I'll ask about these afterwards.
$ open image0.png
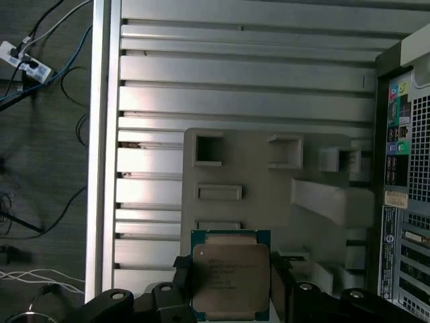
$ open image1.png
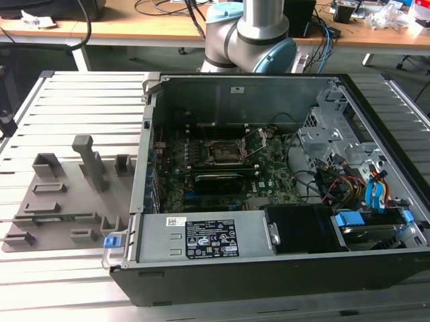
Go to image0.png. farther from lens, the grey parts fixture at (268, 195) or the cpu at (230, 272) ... the grey parts fixture
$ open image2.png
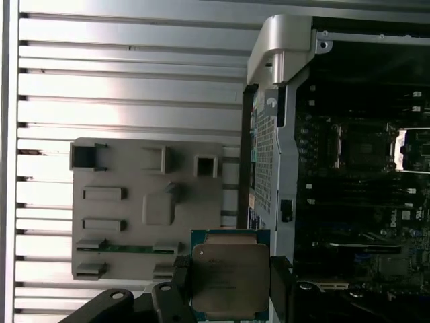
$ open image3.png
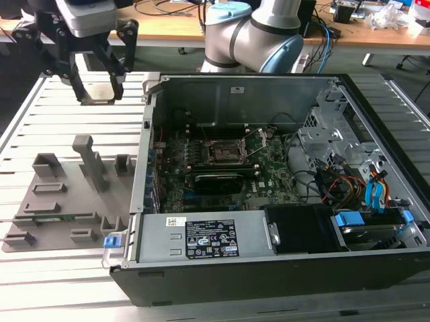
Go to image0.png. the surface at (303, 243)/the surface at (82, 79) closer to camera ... the surface at (303, 243)
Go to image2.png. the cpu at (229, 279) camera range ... 5.6 in
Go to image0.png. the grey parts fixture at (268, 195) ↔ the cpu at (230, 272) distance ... 8.3 in
